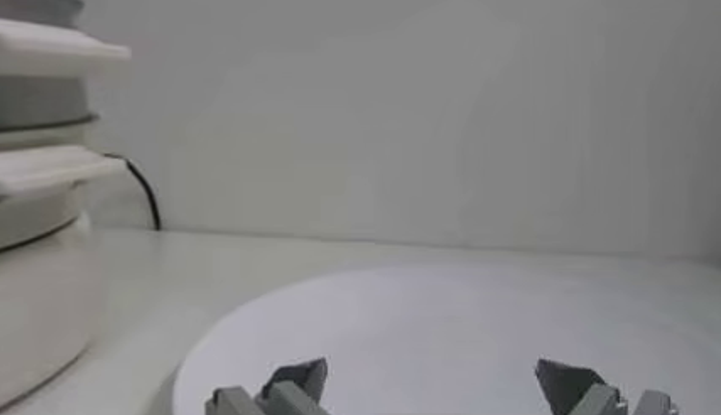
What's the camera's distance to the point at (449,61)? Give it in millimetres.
578 mm

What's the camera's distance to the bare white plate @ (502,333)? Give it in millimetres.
389 mm

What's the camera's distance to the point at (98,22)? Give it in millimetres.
635 mm

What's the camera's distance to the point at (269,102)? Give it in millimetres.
621 mm

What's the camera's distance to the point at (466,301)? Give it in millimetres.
425 mm

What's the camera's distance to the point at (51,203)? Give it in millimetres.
327 mm

